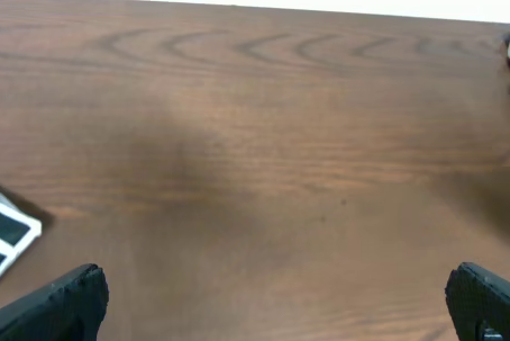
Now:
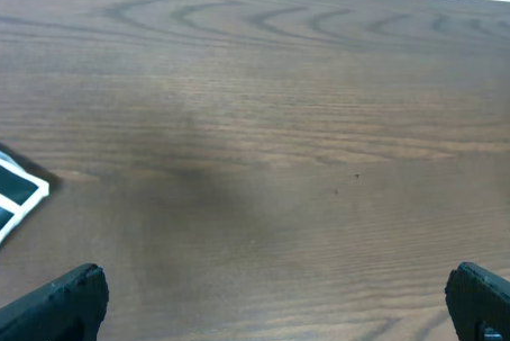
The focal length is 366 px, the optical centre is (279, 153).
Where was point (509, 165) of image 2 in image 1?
[491, 186]
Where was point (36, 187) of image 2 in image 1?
[28, 227]
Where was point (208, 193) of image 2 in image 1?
[198, 224]
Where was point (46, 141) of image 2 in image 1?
[38, 177]
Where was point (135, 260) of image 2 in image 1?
[127, 295]
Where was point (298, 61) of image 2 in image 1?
[285, 88]
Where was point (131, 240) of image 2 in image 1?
[124, 275]
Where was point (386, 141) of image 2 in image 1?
[372, 166]
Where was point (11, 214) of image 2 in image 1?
[3, 256]
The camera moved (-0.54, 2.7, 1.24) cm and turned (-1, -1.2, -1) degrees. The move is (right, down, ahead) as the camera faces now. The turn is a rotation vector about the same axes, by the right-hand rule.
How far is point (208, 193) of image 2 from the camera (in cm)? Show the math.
In image 1: (198, 224)
Lens distortion: small
Corrected for the turn = (198, 224) rotated by (1, 1.2, 1) degrees = (205, 216)
Disparity in y = 216 − 193 = 23 px
Pixels from centre = 216 − 153 = 63 px
Depth = (focal length × move down − pixels from centre × move ahead) ÷ disparity = (366 × 2.7 − 63 × 1.24) ÷ 23 = (988.2 − 78.12) ÷ 23 = 910.08 ÷ 23 = 39.6 cm
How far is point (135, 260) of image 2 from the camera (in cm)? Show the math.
In image 1: (127, 295)
Lens distortion: small
Corrected for the turn = (127, 295) rotated by (1, 1.2, 1) degrees = (135, 284)
Disparity in y = 284 − 260 = 24 px
Pixels from centre = 284 − 153 = 131 px
Depth = (focal length × move down − pixels from centre × move ahead) ÷ disparity = (366 × 2.7 − 131 × 1.24) ÷ 24 = (988.2 − 162.44) ÷ 24 = 825.76 ÷ 24 = 34.4 cm
